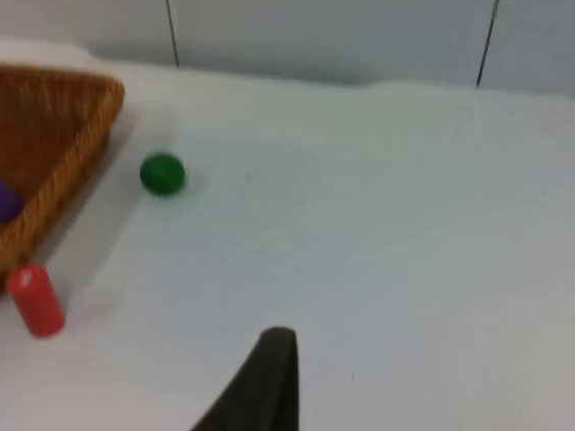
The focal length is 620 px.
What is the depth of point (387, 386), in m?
0.476
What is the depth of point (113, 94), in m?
0.655
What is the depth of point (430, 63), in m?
0.792
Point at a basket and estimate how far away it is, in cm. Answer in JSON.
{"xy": [55, 113], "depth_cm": 70.5}
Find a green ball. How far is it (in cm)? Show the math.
Location: (160, 171)
Edge pixels: (140, 174), (184, 174)
Size in pixels = 184 - 140 = 44 px
Physical size ≈ 4.2 cm
Distance from the camera = focal length * physical size / size in pixels = 620 * 4.2 / 44 = 59.2 cm
